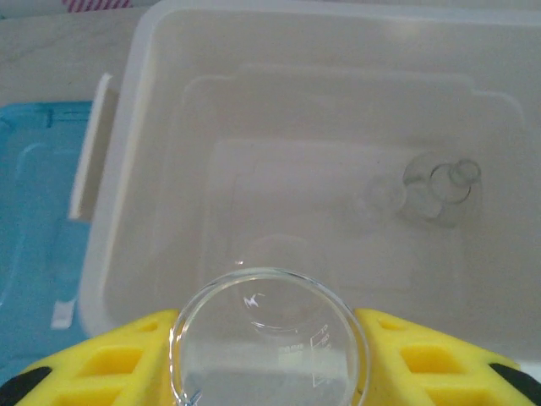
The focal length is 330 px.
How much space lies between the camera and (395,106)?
30.9 cm

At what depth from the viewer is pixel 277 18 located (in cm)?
22.9

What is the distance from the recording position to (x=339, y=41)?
0.244 metres

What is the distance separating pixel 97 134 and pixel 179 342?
164 millimetres

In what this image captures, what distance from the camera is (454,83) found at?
0.275 meters

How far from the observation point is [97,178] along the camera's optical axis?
20.0 cm

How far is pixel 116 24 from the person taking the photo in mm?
435

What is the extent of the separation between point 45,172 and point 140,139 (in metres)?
0.236

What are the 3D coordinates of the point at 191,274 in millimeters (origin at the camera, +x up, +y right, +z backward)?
(-70, -74, -333)

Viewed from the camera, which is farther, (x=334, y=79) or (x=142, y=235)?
(x=334, y=79)

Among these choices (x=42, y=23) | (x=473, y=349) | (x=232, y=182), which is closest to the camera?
(x=473, y=349)

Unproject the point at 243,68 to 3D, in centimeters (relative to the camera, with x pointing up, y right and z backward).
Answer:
(11.3, -1.8, -27.6)

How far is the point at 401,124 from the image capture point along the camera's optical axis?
0.335 metres

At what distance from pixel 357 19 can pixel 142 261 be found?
0.220 meters

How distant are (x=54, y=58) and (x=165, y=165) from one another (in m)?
0.300

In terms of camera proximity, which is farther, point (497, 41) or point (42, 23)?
point (42, 23)

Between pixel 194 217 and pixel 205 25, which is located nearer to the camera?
pixel 205 25

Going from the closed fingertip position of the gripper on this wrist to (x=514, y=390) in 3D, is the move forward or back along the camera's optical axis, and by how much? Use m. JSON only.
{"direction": "back", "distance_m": 0.038}

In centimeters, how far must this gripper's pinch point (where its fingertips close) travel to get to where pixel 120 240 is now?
13.6

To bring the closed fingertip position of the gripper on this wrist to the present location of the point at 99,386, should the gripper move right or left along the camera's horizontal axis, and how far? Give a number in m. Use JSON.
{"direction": "left", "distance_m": 0.030}

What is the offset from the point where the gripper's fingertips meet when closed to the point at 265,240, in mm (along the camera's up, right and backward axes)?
(-3, -2, -261)

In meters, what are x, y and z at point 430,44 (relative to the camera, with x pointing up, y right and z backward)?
(0.117, 0.121, -0.240)

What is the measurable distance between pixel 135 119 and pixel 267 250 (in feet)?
0.638

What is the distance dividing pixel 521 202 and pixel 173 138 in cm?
29.2

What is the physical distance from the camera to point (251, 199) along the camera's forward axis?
1.198 feet

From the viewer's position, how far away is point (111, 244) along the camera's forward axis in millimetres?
187

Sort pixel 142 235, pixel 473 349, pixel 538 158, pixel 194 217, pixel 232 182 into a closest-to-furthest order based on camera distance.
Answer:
pixel 473 349, pixel 142 235, pixel 538 158, pixel 194 217, pixel 232 182
